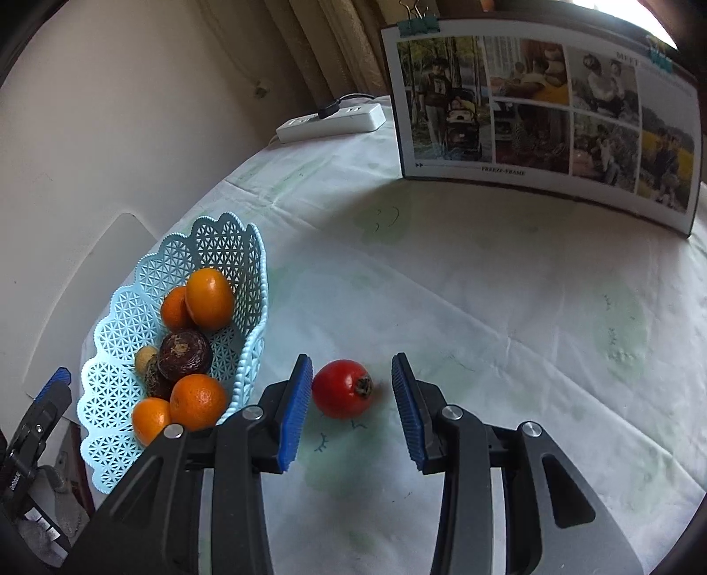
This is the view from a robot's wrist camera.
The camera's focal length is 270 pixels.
**Question:** Tell me the distance from the viewpoint to the red pomegranate-like fruit at (343, 388). Give it in centimetres.
**Answer:** 11.3 centimetres

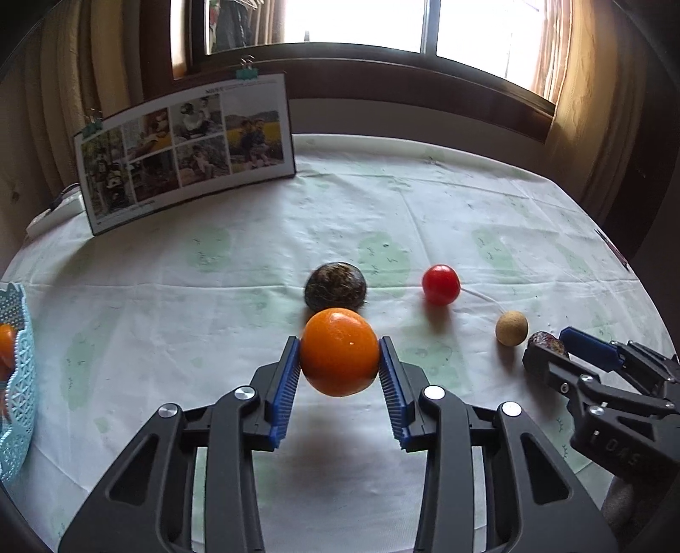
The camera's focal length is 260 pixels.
**Question:** Tell me the distance from the viewpoint to the red tomato at (440, 284). Give it in centimetres.
**Answer:** 17.0 centimetres

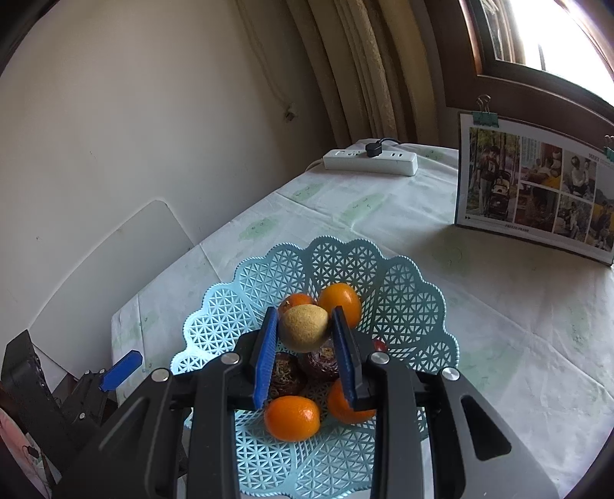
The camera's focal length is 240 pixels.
**Question:** Tell me the distance from the viewpoint to the white power strip at (370, 161). Give it in centimetres.
**Answer:** 39.6 centimetres

